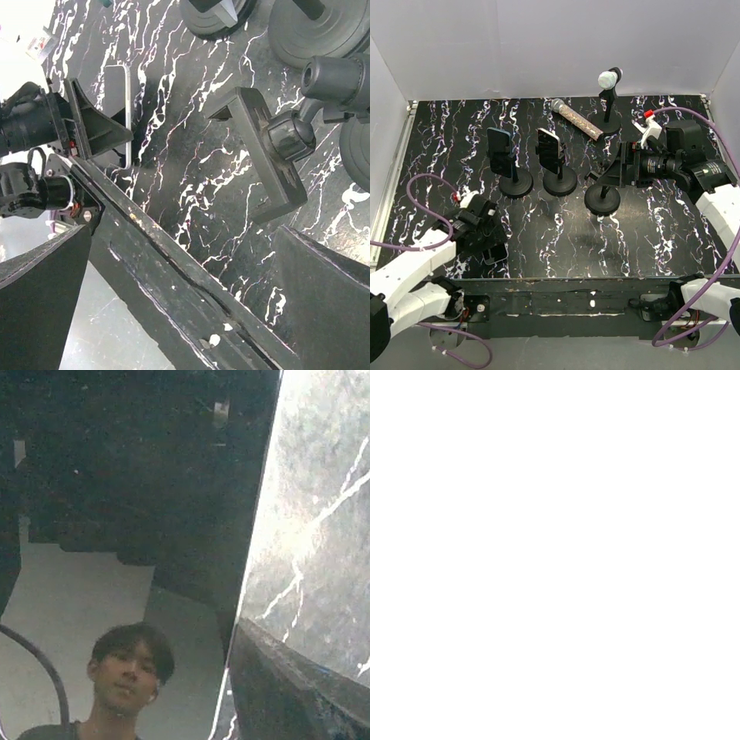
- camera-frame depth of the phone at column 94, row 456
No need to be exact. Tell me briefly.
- Around 11 cm.
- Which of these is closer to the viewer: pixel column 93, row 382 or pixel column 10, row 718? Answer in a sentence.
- It's pixel column 93, row 382.
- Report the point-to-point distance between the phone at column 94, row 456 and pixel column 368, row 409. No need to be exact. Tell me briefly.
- Roughly 10 cm.
